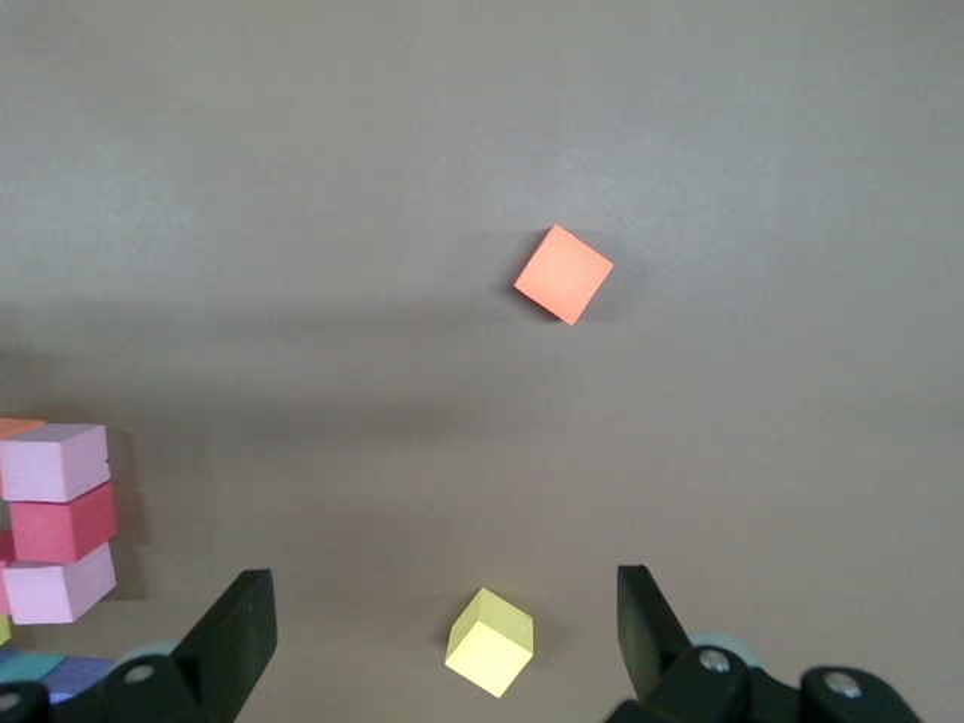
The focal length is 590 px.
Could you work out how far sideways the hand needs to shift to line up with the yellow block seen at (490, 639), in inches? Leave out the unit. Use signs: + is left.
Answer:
-0.7
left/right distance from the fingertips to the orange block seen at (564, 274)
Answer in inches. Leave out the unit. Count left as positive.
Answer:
-3.1
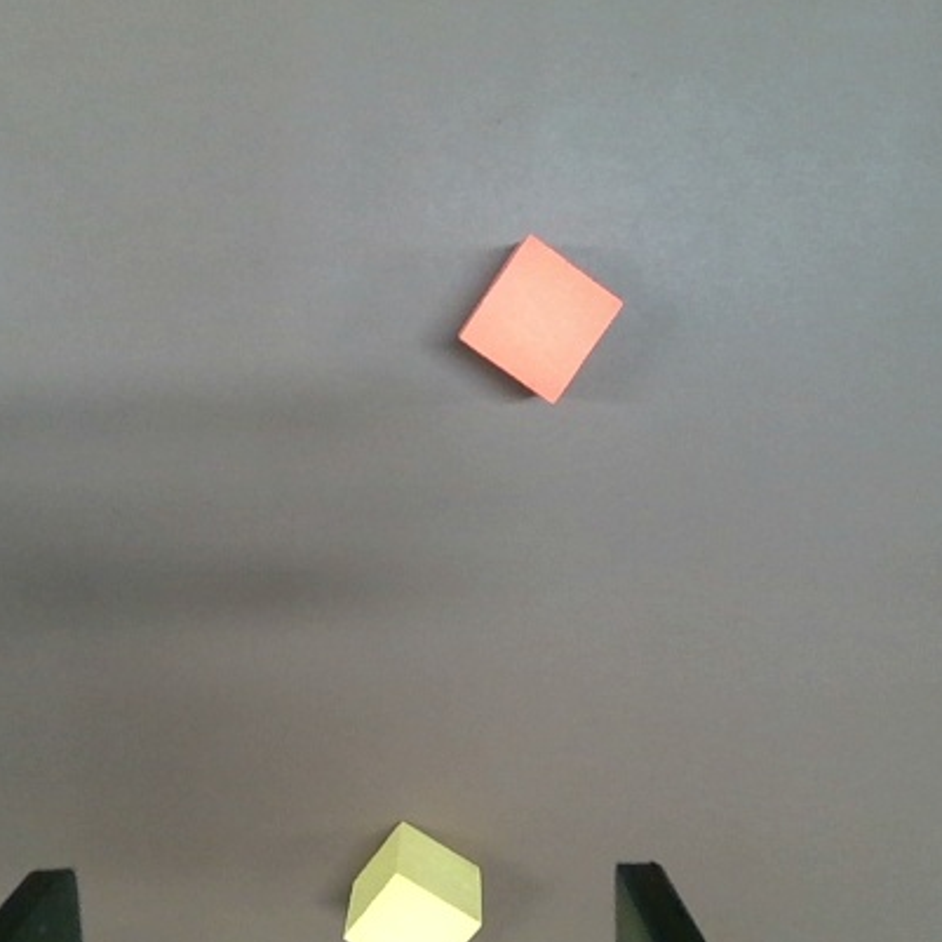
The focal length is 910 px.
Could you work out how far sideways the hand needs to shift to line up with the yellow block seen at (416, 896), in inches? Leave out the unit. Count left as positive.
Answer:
-0.7
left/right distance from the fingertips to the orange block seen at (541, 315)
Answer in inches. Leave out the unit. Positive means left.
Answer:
-3.2
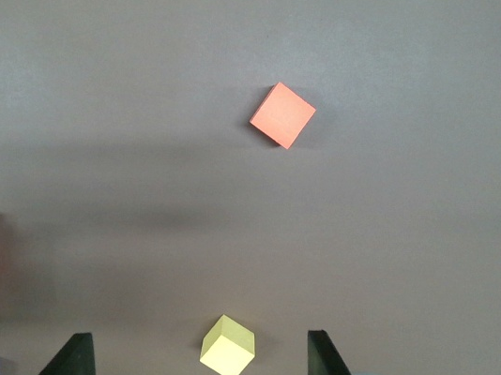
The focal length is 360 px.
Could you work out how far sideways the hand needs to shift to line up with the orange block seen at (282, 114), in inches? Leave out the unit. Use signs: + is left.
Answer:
-3.4
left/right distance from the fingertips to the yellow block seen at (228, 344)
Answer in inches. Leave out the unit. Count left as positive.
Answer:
-0.7
